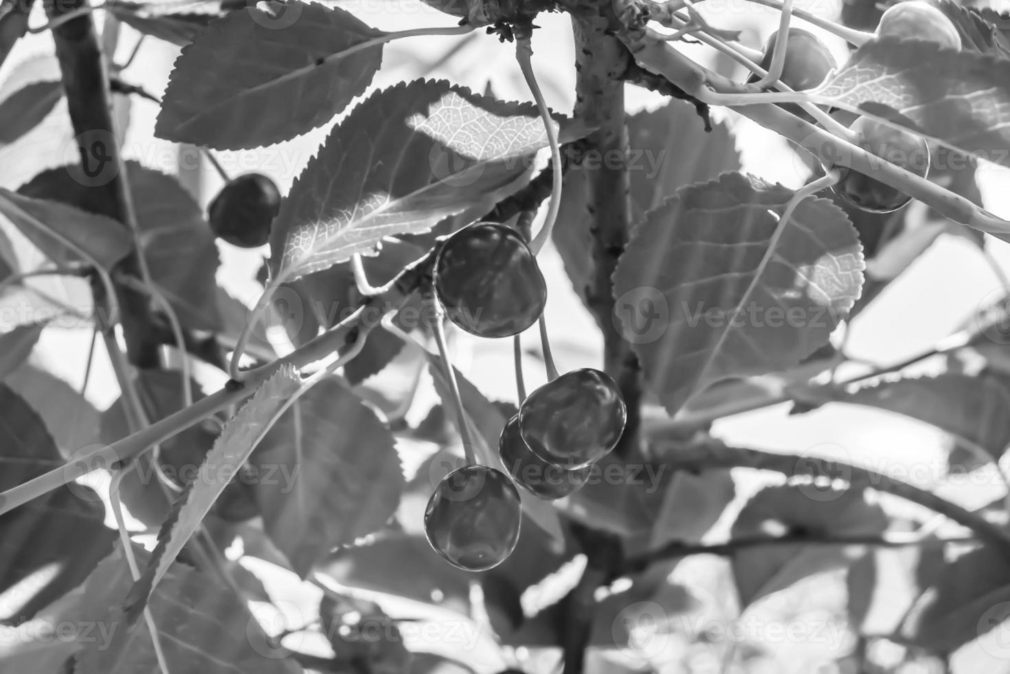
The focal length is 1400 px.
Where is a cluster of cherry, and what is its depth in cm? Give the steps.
Pixel: (543, 419)
Edges: (506, 225), (509, 553)
Apparent span = √((509 - 506)² + (553 - 225)²) = 328 px
Real span ≈ 5.3 cm
Depth = focal length × real span / apparent span = 1400 × 5.3 / 328 = 22.6 cm
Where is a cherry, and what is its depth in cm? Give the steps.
Pixel: (489, 281)
Edges: (455, 232), (524, 329)
Apparent span = √((524 - 455)² + (329 - 232)²) = 119 px
Real span ≈ 1.8 cm
Depth = focal length × real span / apparent span = 1400 × 1.8 / 119 = 21.2 cm
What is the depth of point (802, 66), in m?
0.23
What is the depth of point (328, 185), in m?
0.23
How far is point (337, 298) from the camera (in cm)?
28.4
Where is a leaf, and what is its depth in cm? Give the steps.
Pixel: (403, 171)
Edges: (273, 238), (533, 107)
Apparent span = √((533 - 273)² + (238 - 107)²) = 291 px
Real span ≈ 4.8 cm
Depth = focal length × real span / apparent span = 1400 × 4.8 / 291 = 23.1 cm
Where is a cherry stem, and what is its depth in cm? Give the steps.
Pixel: (552, 139)
Edges: (525, 29), (543, 245)
Apparent span = √((543 - 525)² + (245 - 29)²) = 217 px
Real span ≈ 3.2 cm
Depth = focal length × real span / apparent span = 1400 × 3.2 / 217 = 20.6 cm
